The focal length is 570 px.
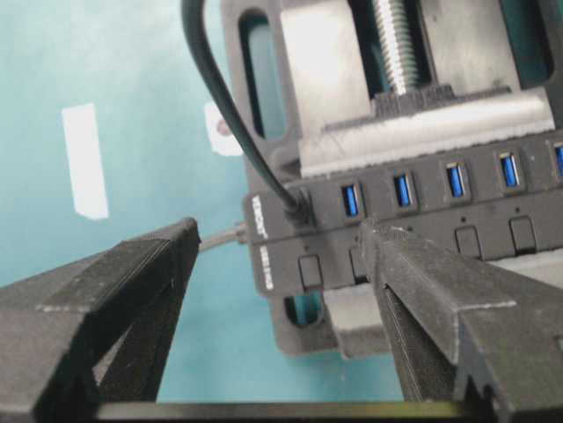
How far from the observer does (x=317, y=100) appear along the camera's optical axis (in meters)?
0.263

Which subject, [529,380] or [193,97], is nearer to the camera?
[529,380]

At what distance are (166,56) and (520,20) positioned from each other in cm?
18.2

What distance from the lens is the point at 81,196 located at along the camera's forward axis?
30.6cm

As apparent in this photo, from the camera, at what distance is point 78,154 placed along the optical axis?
30.9cm

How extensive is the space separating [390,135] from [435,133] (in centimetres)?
1.8

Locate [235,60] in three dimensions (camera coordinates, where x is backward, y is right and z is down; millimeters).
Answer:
(-293, -22, -81)

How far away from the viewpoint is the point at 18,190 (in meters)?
0.312

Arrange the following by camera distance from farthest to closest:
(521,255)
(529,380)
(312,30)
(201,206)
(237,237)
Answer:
(201,206)
(312,30)
(237,237)
(521,255)
(529,380)

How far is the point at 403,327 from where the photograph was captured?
0.430 ft

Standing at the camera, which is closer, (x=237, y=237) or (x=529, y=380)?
(x=529, y=380)

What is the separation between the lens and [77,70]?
31.4cm

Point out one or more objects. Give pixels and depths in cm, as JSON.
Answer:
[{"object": "USB", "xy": [297, 207], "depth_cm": 21.4}]

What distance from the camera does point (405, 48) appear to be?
0.246 m

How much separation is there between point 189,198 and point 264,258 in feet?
0.267

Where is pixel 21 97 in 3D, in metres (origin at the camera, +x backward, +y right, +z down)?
(-0.317, -0.142, -0.068)

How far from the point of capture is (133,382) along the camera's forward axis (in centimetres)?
12.2

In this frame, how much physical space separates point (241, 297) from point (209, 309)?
0.017 metres
